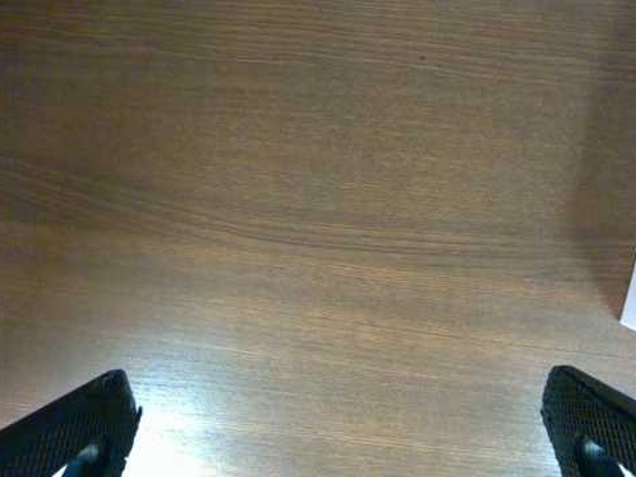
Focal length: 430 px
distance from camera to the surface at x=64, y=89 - 0.434 m
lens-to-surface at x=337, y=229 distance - 0.396 m
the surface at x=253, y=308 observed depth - 0.414 m
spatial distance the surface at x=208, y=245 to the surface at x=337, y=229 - 0.124 m
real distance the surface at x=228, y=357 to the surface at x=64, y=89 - 0.306 m
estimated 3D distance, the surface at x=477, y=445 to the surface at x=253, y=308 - 0.245 m
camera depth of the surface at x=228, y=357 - 0.421 m
